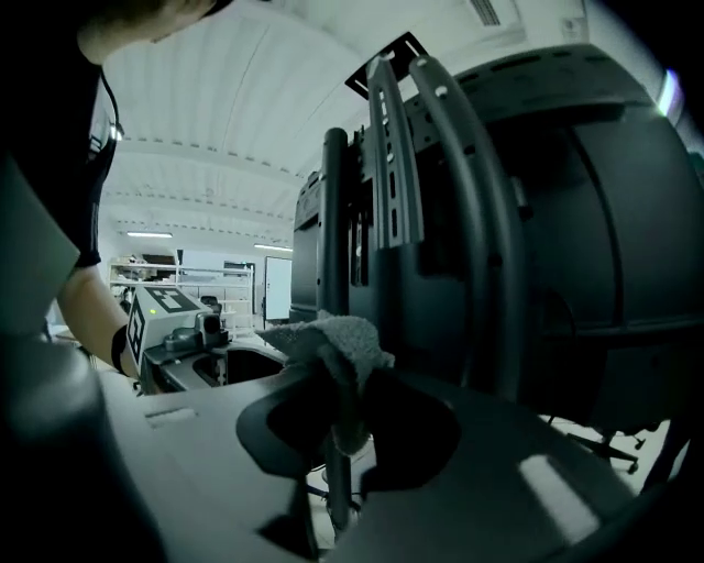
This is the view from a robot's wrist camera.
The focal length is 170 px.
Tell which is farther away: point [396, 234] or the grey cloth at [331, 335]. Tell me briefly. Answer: That would be point [396, 234].
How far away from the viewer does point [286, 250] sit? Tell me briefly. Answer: I'd estimate 444.2 cm.
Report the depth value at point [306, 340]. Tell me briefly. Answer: Somewhere near 9.3 cm.
